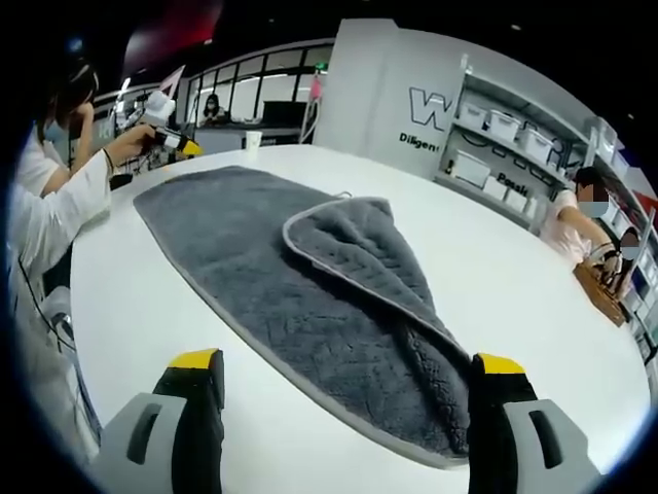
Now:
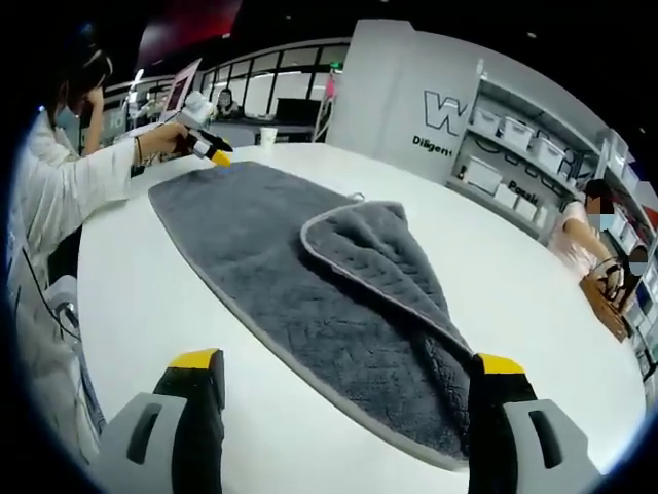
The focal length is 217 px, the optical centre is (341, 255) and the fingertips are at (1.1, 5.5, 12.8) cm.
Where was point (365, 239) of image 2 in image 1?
[347, 234]
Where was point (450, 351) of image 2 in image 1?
[435, 344]
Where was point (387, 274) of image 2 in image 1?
[368, 268]
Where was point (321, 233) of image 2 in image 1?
[303, 230]
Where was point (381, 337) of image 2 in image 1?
[362, 331]
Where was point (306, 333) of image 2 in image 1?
[286, 329]
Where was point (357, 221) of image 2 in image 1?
[340, 218]
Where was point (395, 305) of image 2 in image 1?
[376, 298]
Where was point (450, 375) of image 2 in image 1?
[435, 368]
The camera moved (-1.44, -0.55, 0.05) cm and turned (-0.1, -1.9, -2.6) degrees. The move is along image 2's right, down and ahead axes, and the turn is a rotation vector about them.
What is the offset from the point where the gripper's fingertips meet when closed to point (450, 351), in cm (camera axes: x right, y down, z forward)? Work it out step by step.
Match in image 1: (435, 344)
Lens distortion: too large to triangulate
Depth ≈ 15.9 cm
Right of the camera ≈ 9.5 cm
Down from the camera ≈ 8.3 cm
From the fingertips = (right, down, depth) − fingertips = (9.5, 8.3, 15.9) − (1.1, 5.5, 12.8) = (8.4, 2.8, 3.1) cm
If I closed now, would that point be between the fingertips? no
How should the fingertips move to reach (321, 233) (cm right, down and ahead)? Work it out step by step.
Match in image 1: (303, 230)
Lens distortion: small
Without the rotation = (303, 230) rotated by (0.1, 1.9, 2.6) degrees = (312, 228)
Disparity in x = 312 − 321 = -9 px, too small to triangulate
Depth ≈ 27.0 cm
Right of the camera = (x − centre x) × depth / focal length = (321 − 341) × 27.0 / 217 = -2.5 cm
Down from the camera = (y − centre y) × depth / focal length = (233 − 255) × 27.0 / 217 = -2.7 cm
From the fingertips = (right, down, depth) − fingertips = (-2.5, -2.7, 27.0) − (1.1, 5.5, 12.8) = (-3.6, -8.2, 14.2) cm
If I closed now, would that point be between the fingertips? no
